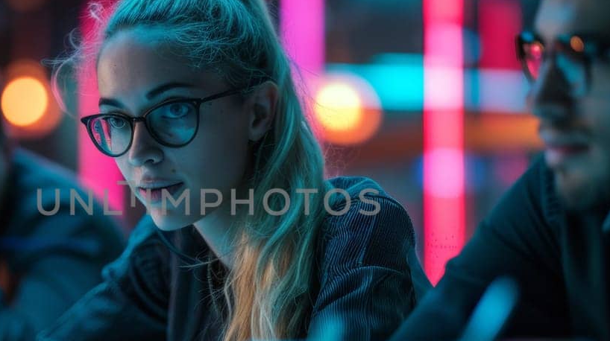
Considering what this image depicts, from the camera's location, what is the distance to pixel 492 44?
445 cm

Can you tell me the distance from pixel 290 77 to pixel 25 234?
1187mm

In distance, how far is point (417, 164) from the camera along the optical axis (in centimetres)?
520

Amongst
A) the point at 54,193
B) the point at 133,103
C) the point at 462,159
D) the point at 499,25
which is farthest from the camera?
the point at 499,25

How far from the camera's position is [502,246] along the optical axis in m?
1.50

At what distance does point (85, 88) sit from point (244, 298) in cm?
52

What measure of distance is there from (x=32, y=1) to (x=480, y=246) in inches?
227

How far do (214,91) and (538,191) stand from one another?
1.65 ft

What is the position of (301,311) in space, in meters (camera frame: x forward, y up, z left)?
(1.57, -0.21, 0.01)

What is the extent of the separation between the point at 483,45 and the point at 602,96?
318 cm

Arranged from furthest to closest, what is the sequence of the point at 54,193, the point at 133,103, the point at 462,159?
the point at 462,159 > the point at 54,193 > the point at 133,103

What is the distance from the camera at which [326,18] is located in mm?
5143

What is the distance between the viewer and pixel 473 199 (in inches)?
194

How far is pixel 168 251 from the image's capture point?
179cm

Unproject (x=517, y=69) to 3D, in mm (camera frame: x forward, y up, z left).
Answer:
(4609, 427, -898)

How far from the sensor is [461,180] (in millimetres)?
3570

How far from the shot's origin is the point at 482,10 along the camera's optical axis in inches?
181

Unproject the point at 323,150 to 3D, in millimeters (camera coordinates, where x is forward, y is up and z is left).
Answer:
(1820, 34, -30)

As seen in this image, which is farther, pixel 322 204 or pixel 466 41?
pixel 466 41

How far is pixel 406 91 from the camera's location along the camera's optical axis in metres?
5.65

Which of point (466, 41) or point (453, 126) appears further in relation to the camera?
point (466, 41)

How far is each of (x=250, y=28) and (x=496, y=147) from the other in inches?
133

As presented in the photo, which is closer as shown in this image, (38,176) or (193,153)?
(193,153)
